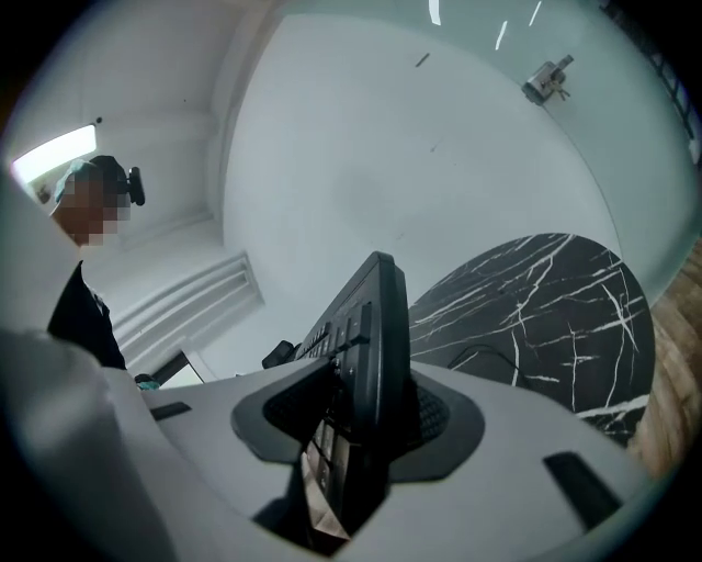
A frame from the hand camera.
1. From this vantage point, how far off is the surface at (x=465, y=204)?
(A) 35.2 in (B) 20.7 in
(B)
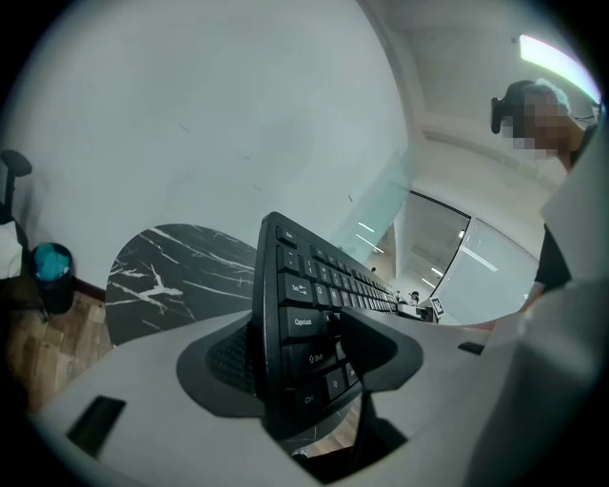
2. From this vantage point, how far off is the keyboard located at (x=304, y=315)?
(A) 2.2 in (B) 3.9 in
(B)
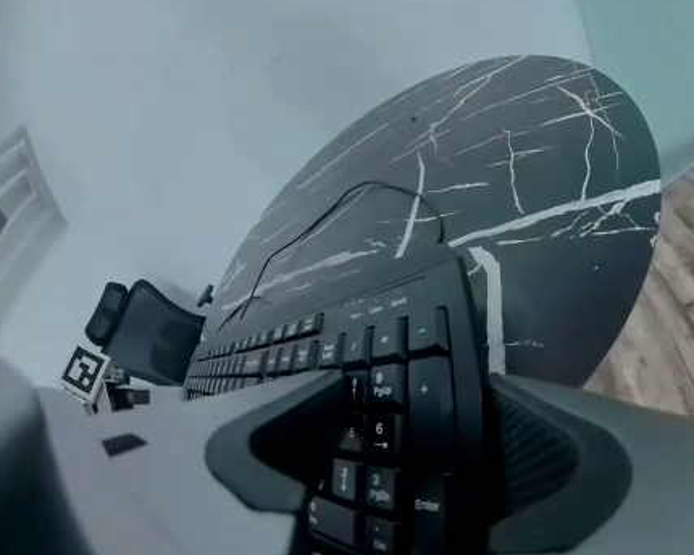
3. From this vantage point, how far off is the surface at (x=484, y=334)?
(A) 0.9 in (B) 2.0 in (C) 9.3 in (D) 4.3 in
(D)
